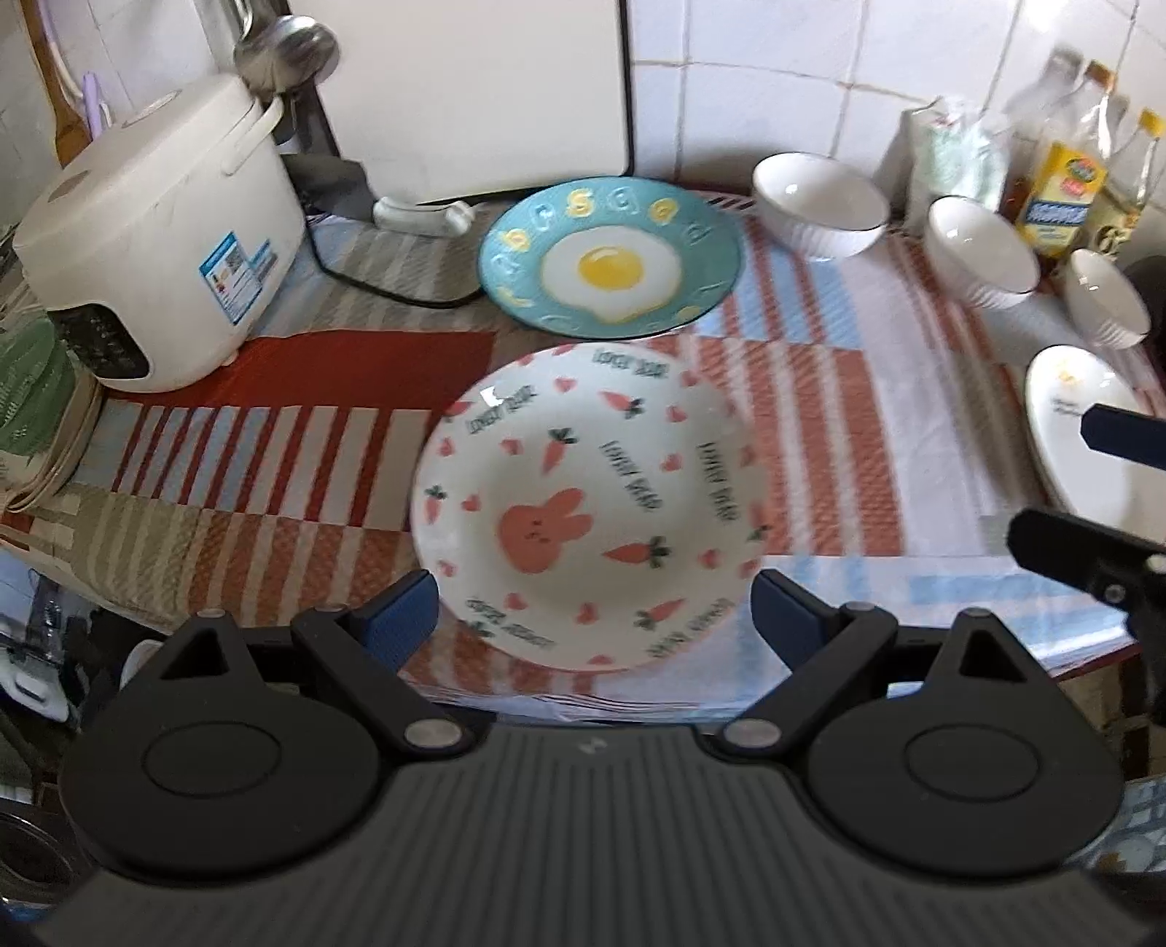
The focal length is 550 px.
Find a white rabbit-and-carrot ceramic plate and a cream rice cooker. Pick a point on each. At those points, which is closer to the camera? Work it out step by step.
White rabbit-and-carrot ceramic plate: pixel (584, 503), depth ≈ 31.4 cm
Cream rice cooker: pixel (161, 248), depth ≈ 27.4 cm
Compare the depths: 27.4 < 31.4
Answer: cream rice cooker
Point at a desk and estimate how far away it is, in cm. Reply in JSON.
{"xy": [839, 583], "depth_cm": 28.6}
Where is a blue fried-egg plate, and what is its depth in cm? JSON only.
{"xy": [613, 263], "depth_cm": 41.1}
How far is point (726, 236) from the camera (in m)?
0.393
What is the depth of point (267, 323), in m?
0.414
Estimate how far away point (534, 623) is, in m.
0.280
